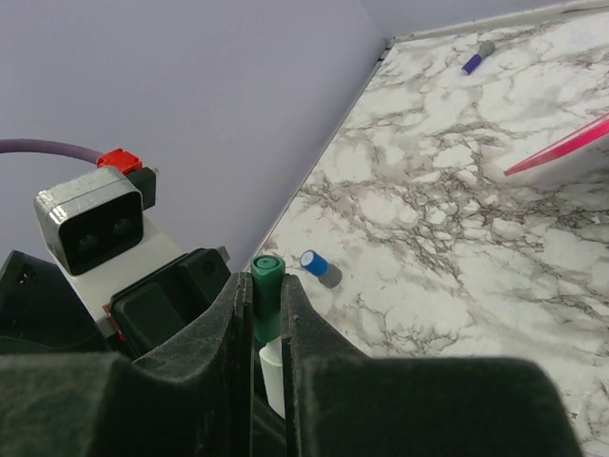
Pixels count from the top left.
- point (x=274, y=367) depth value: 6.2 in.
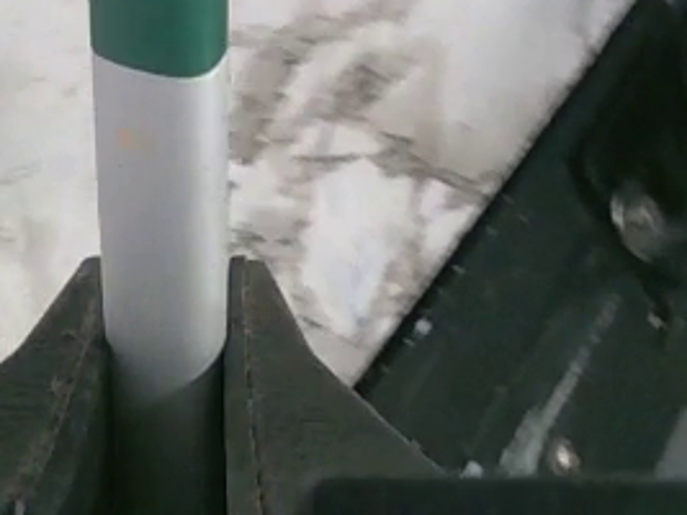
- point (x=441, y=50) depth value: 14.8 in.
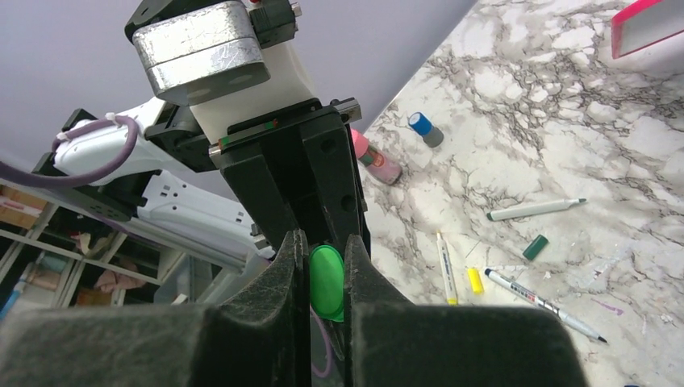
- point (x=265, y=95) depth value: 6.6 in.
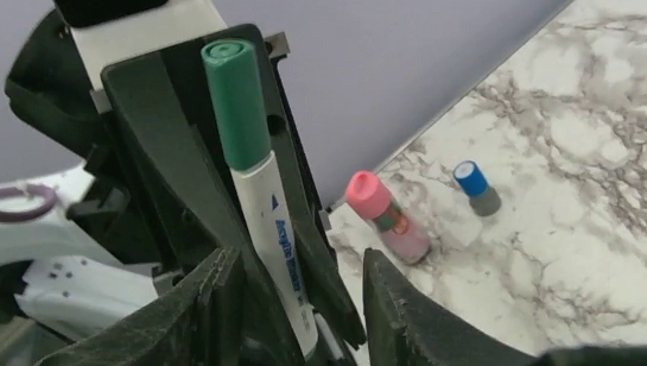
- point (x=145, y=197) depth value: 8.1 in.
